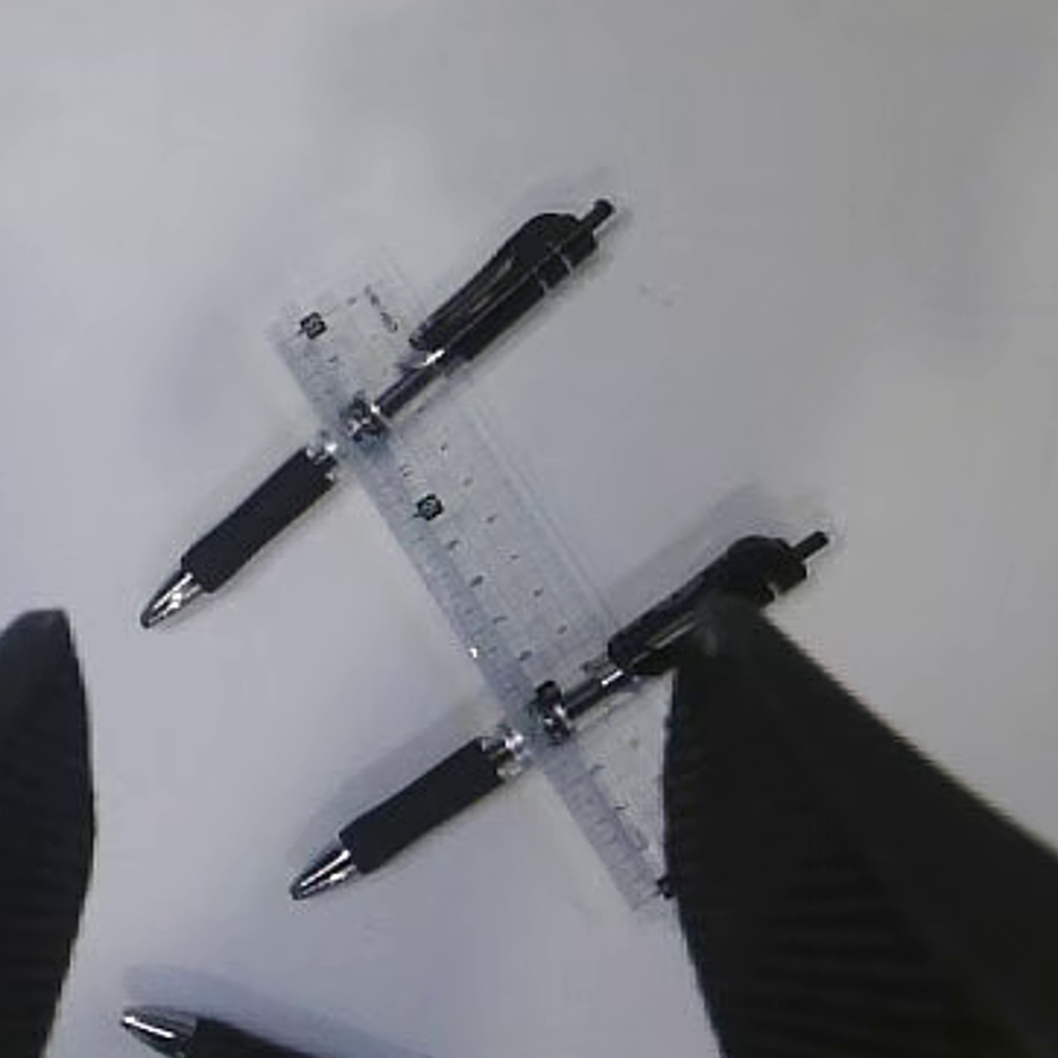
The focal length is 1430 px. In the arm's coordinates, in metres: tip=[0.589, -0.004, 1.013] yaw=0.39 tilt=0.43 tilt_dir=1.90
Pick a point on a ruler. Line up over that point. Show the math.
Ruler: at (527, 612)
Where the gripper would land: (331, 452)
Offset right in the image ≈ 0.046 m
Offset up in the image ≈ -0.038 m
Image right, in the arm's axes = (cos(yaw), sin(yaw)) = (cos(0.39), sin(0.39)) = (0.925, 0.380)
Image up, in the arm's axes = (-sin(yaw), cos(yaw)) = (-0.380, 0.925)
Move = offset right × image right + offset up × image up = 0.046 × (0.925, 0.380) + (-0.038) × (-0.380, 0.925) = (0.057, -0.018) m
Goal = tip + move = (0.589, -0.004) + (0.057, -0.018) = (0.646, -0.022) m
Distance to move = √(0.057² + (-0.018)²) = 0.060 m
Lined up to begin with (within 0.02 m)? 0.060 ≥ 0.02, so no
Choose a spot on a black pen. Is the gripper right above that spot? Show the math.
Black pen: at (550, 246)
Where the gripper would land: (331, 452)
Offset right in the image ≈ 0.052 m
Offset up in the image ≈ 0.049 m
Image right, in the arm's axes = (cos(yaw), sin(yaw)) = (cos(0.39), sin(0.39)) = (0.925, 0.380)
Image up, in the arm's axes = (-sin(yaw), cos(yaw)) = (-0.380, 0.925)
Move = offset right × image right + offset up × image up = 0.052 × (0.925, 0.380) + 0.049 × (-0.380, 0.925) = (0.029, 0.065) m
Goal = tip + move = (0.589, -0.004) + (0.029, 0.065) = (0.618, 0.061) m
Distance to move = √(0.029² + 0.065²) = 0.071 m
Lined up (within 0.02 m)? 0.071 ≥ 0.02, so no
